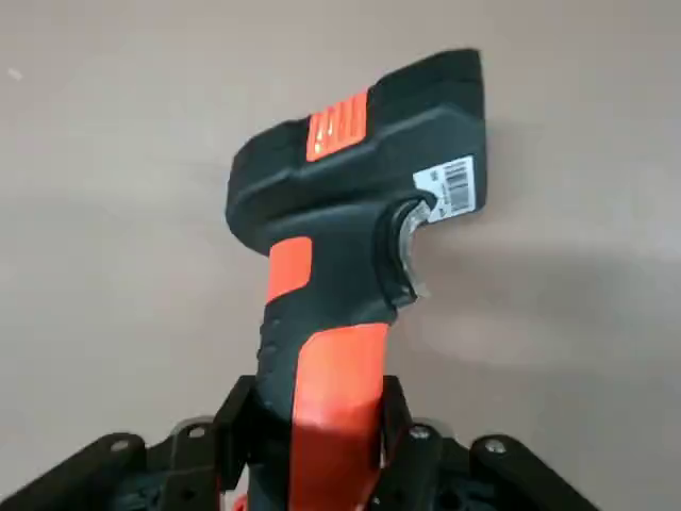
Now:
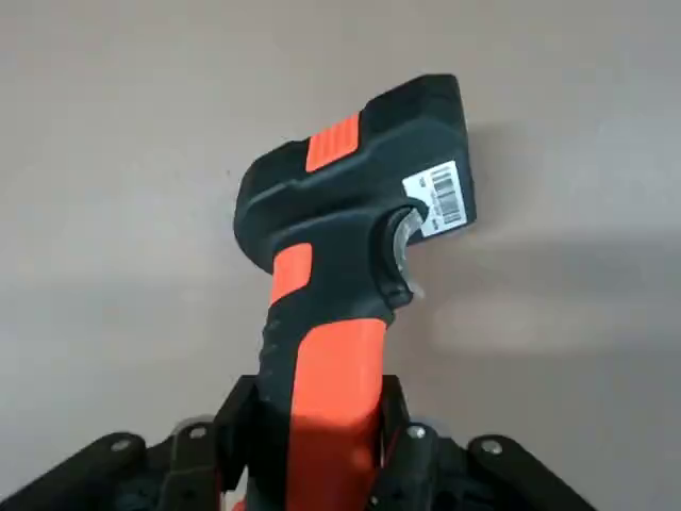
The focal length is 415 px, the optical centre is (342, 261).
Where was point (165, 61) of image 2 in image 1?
[348, 62]
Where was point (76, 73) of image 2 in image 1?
[239, 50]
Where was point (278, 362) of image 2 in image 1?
moved
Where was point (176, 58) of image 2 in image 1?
[362, 62]
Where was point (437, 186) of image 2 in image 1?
moved
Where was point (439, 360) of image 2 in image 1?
[573, 441]
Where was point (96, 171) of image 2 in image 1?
hidden
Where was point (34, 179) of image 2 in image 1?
[163, 155]
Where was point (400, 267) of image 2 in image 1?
moved
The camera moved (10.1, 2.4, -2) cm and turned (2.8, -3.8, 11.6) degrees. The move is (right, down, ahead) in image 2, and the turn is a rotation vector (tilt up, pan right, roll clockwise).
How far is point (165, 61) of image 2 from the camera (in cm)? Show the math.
In image 1: (348, 62)
Lens distortion: small
With the camera's turn undone = (348, 62) rotated by (-2.8, 3.8, -11.6) degrees = (338, 86)
Parallax in x = 338 - 165 = 173 px
Pixels from centre = 338 - 342 = -4 px
Depth = (focal length * move right - pixels from centre * move ahead) / parallax = (415 * 10.1 - (-4) * (-2)) / 173 = (4191.5 - 8) / 173 = 4183.5 / 173 = 24.2 cm
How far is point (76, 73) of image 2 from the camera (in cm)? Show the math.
In image 1: (239, 50)
Lens distortion: small
With the camera's turn undone = (239, 50) rotated by (-2.8, 3.8, -11.6) degrees = (233, 99)
Parallax in x = 233 - 76 = 157 px
Pixels from centre = 233 - 342 = -109 px
Depth = (focal length * move right - pixels from centre * move ahead) / parallax = (415 * 10.1 - (-109) * (-2)) / 157 = (4191.5 - 218) / 157 = 3973.5 / 157 = 25.3 cm
